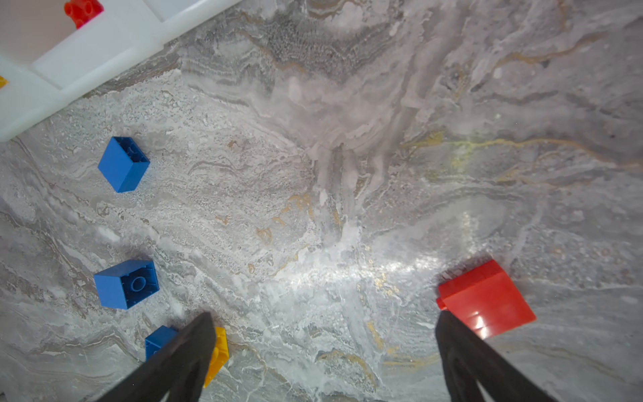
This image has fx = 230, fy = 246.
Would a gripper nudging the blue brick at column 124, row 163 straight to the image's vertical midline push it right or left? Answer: right
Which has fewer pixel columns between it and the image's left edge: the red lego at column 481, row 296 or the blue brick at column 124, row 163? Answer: the blue brick
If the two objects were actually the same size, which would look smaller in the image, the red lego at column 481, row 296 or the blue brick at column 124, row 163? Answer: the blue brick
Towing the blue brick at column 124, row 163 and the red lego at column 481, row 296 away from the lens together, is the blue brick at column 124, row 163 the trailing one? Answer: no
